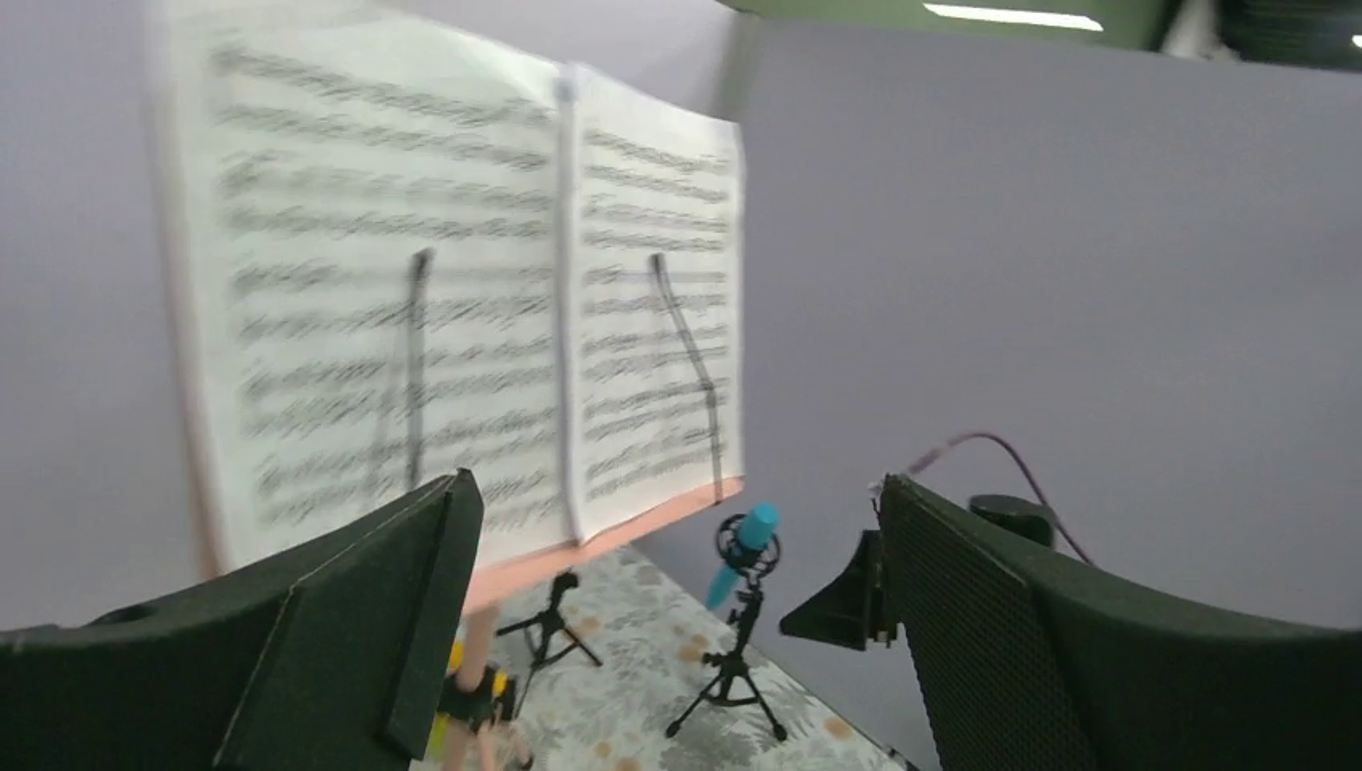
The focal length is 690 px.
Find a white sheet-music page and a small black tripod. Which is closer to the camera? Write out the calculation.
White sheet-music page: pixel (654, 153), depth ≈ 50.0 cm
Small black tripod: pixel (546, 619), depth ≈ 91.4 cm
Depths: 50.0 < 91.4
Closer to the camera: white sheet-music page
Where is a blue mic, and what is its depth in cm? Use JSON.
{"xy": [758, 522], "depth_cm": 90.9}
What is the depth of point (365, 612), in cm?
9.5
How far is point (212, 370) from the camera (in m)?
0.287
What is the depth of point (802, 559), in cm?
112.6
